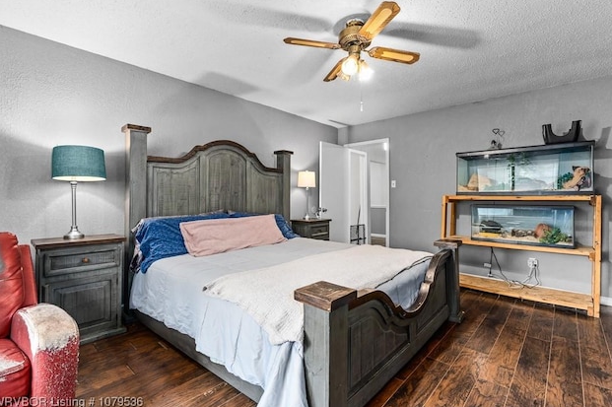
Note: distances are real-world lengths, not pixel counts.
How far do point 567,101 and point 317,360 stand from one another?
4.00 metres

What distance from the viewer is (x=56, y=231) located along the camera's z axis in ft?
8.14

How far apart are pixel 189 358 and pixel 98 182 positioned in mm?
1789

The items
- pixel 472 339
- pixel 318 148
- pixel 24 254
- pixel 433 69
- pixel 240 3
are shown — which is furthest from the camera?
pixel 318 148

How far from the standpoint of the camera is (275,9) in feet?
6.71

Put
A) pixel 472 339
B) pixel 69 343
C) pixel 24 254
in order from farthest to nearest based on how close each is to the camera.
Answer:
pixel 472 339
pixel 24 254
pixel 69 343

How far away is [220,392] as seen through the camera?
1.71m

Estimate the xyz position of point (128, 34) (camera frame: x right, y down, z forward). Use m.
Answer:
(-1.40, -1.33, 2.36)

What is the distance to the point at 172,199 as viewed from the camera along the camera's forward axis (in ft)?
9.90

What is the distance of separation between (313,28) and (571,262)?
12.2ft

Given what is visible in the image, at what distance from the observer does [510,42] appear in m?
2.47

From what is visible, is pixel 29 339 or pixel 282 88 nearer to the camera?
pixel 29 339

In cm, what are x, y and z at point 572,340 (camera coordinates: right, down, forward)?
(211, 108, 236)

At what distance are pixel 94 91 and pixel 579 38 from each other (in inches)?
162

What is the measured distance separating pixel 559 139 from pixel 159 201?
166 inches

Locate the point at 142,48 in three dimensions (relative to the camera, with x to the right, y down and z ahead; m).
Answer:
(-1.41, -1.33, 2.56)

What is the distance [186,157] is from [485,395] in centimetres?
313

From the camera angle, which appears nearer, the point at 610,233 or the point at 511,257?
the point at 610,233

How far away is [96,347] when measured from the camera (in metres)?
2.20

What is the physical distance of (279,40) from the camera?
2.45 metres

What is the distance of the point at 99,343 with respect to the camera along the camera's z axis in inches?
89.0

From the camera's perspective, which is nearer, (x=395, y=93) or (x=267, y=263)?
(x=267, y=263)

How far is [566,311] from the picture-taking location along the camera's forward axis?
9.69 ft
